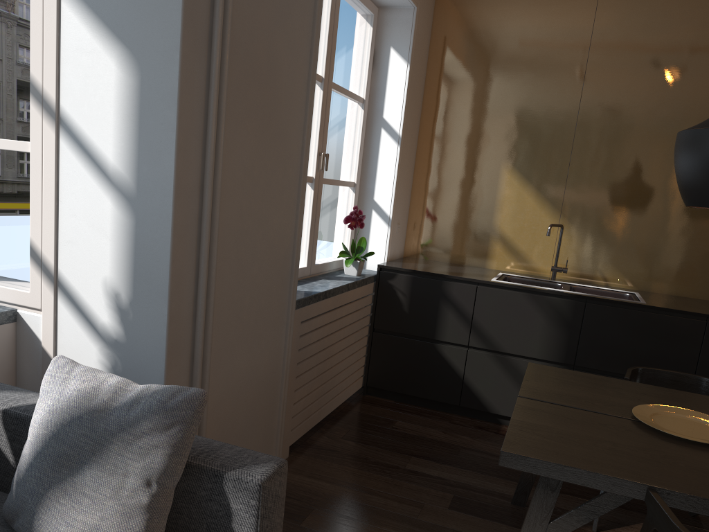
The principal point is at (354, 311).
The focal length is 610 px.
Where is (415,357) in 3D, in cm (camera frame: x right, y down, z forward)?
(39, 29, 394)

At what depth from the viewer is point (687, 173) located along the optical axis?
190 cm

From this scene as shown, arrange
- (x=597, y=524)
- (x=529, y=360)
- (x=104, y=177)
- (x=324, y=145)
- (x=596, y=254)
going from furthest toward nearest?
(x=596, y=254) → (x=529, y=360) → (x=324, y=145) → (x=597, y=524) → (x=104, y=177)

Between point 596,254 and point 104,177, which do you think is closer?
point 104,177

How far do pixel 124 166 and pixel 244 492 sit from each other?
109 centimetres

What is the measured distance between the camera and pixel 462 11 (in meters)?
4.18

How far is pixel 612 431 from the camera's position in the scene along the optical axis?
6.46 feet

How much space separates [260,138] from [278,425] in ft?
4.37

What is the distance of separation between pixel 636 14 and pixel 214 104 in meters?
3.16

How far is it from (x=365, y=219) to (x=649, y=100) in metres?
1.95

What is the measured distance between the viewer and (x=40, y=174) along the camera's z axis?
2.02 m

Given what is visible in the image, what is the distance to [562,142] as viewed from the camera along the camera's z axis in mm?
4097

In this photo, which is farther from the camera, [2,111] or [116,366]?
[2,111]

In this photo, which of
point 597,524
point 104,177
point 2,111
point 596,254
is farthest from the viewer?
point 2,111

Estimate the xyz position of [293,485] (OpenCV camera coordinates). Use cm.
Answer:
(-28, 79, 280)

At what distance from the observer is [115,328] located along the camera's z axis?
202cm

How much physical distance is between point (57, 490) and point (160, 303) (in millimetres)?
698

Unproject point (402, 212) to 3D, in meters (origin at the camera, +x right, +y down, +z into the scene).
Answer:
(0.34, -0.71, 4.36)

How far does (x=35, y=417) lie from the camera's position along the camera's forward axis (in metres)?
1.53

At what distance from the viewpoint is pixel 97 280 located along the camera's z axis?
6.61 feet

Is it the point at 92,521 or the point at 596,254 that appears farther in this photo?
the point at 596,254

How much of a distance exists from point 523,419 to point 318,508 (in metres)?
1.06

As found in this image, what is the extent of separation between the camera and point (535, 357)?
3681mm
